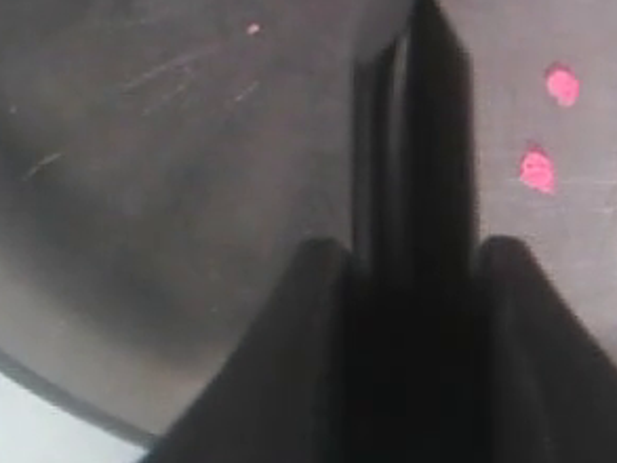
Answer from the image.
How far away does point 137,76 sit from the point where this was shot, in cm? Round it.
17 cm.

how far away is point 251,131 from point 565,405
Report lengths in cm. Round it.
9 cm.

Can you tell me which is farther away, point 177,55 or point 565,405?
Point 177,55.

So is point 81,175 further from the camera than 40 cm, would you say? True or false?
False.

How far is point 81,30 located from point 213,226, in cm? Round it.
4 cm.

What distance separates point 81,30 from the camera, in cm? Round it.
16 cm.

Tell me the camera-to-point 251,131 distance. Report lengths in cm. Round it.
17 cm.

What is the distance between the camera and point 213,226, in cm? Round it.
18 cm.

